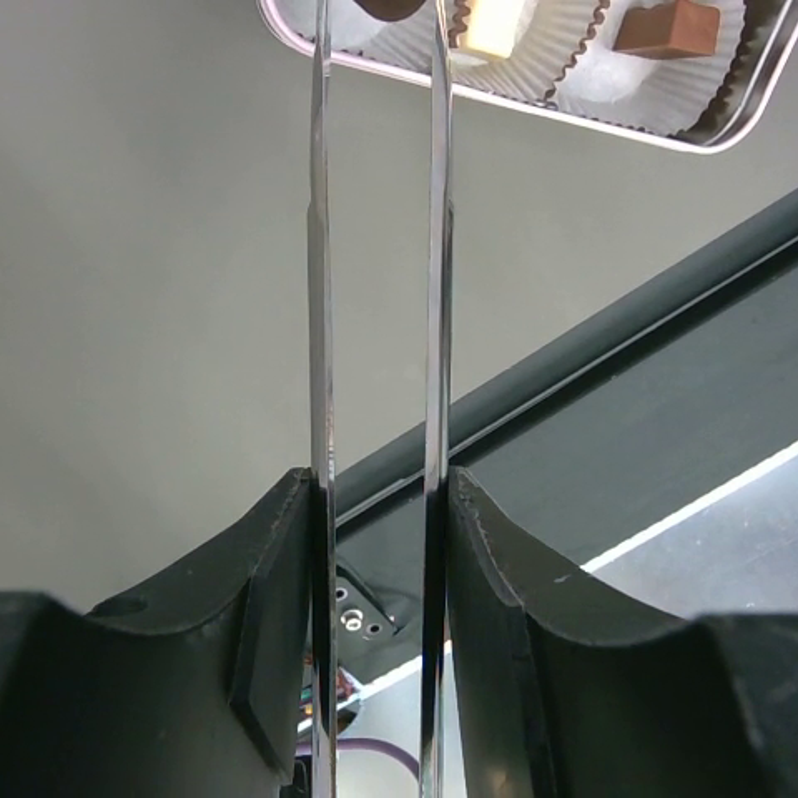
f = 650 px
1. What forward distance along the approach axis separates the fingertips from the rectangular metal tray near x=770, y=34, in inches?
6.6 inches
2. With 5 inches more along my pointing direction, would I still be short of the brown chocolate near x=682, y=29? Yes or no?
yes
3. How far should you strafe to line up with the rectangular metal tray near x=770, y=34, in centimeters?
right 13.8 centimeters
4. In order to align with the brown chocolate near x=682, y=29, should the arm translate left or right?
right
